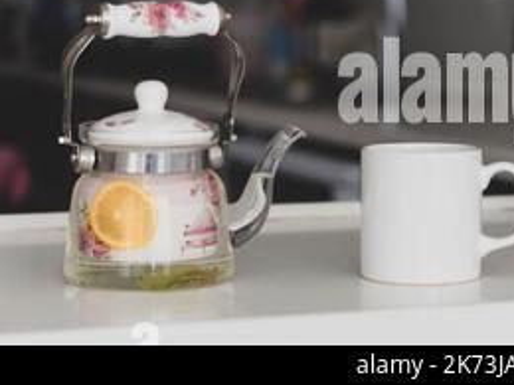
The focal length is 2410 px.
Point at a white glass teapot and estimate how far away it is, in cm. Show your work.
Pixel: (159, 170)
Edge pixels: (159, 2), (159, 289)
Span in the image = 289 − 2 = 287 px
Physical span ≈ 19.3 cm
Distance = focal length × physical span ÷ span in the image = 2410 × 19.3 ÷ 287 = 162.1 cm
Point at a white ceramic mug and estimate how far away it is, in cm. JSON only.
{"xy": [429, 212], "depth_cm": 162.8}
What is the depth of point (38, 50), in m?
2.30
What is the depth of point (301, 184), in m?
2.26
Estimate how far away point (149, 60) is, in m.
2.36
